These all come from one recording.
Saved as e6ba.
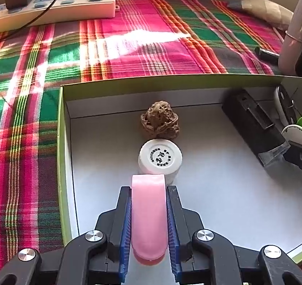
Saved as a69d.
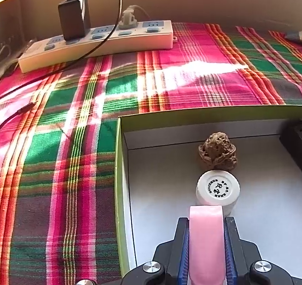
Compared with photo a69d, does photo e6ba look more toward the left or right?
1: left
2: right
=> 2
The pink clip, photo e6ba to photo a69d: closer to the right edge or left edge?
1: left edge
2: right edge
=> 2
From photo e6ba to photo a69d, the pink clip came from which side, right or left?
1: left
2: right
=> 1
